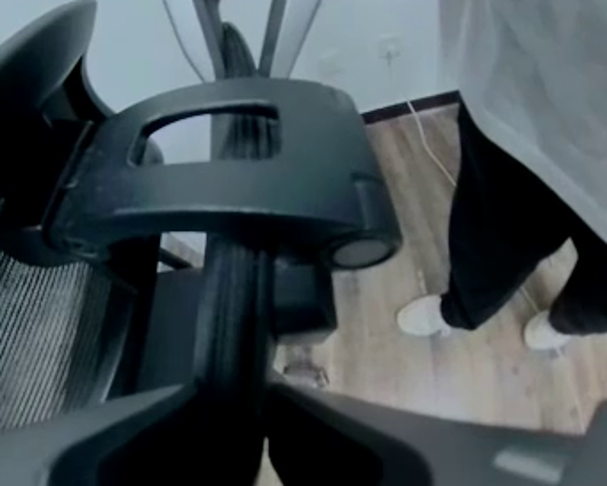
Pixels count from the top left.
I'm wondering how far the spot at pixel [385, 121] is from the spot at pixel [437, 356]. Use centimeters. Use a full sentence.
The direct distance between the spot at pixel [437, 356] and the spot at pixel [385, 121] works out to 114.1 cm.
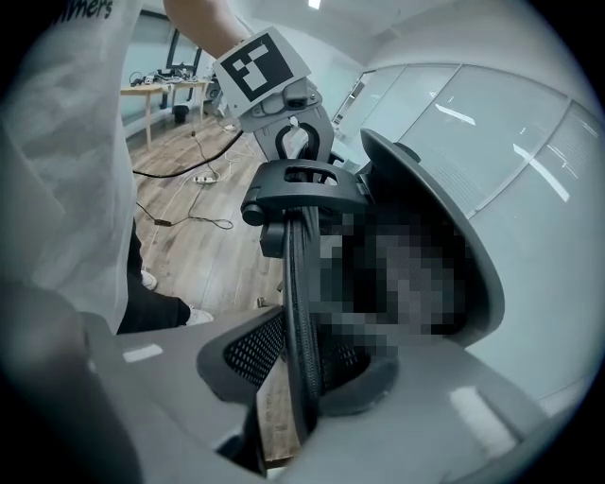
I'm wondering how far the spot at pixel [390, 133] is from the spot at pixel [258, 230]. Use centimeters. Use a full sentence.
The direct distance between the spot at pixel [258, 230] and the spot at pixel [390, 133] works out to 220.2 cm.
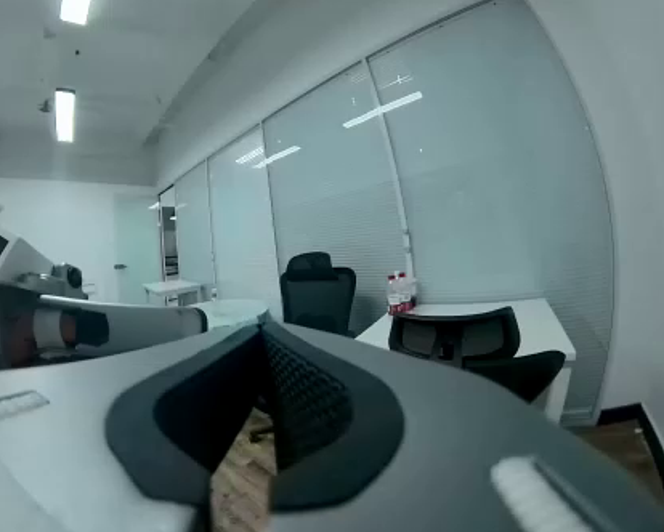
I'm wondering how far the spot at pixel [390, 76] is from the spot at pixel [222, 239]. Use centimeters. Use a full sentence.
The direct distance between the spot at pixel [222, 239] and the spot at pixel [390, 76] works out to 273.4 cm.
